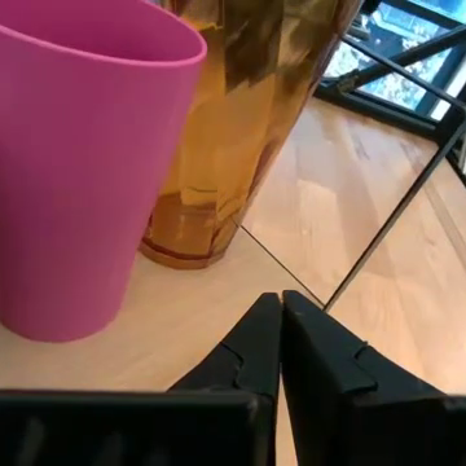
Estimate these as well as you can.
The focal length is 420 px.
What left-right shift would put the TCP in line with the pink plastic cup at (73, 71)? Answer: Left by 2.0 in.
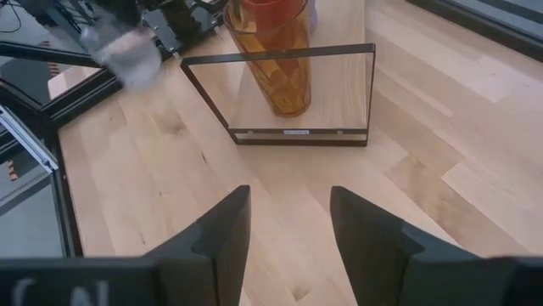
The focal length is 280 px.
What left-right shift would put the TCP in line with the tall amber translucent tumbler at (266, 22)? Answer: Left by 0.6 in.
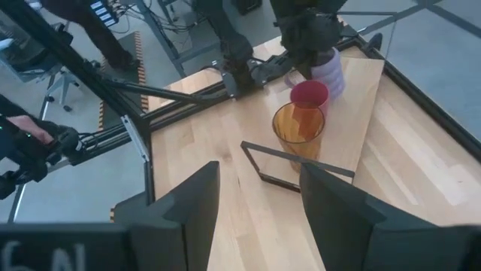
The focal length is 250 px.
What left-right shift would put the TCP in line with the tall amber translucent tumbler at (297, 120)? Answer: Right by 4.1 in.
